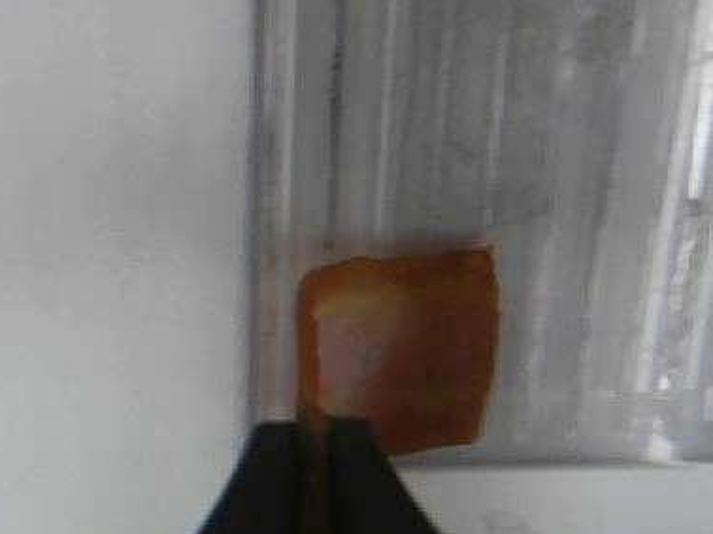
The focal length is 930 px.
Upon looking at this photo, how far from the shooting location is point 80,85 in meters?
0.175

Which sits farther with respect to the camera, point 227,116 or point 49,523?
point 49,523

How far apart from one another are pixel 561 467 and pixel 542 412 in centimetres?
1.5

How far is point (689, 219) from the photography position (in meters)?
0.198

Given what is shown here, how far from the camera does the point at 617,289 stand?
0.659ft

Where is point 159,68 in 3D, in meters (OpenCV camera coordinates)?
(-0.038, -0.038, 0.176)

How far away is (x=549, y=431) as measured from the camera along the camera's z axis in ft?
0.689

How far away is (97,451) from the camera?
199 millimetres

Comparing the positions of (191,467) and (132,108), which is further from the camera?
(191,467)

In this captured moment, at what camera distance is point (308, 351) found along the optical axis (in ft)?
0.638

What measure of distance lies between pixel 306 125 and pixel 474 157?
0.113ft

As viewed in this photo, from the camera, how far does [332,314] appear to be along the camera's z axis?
7.39 inches

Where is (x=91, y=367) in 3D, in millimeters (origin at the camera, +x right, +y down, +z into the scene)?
(-56, 21, 193)

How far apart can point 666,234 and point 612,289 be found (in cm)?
1.6

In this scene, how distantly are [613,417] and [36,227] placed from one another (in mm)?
130

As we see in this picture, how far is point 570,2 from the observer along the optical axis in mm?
181

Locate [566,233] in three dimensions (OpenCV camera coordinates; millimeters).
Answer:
(43, -7, 196)

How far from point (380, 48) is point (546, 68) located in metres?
0.033

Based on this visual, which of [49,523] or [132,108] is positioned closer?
[132,108]

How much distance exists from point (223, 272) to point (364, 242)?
30 mm

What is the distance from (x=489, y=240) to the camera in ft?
0.638
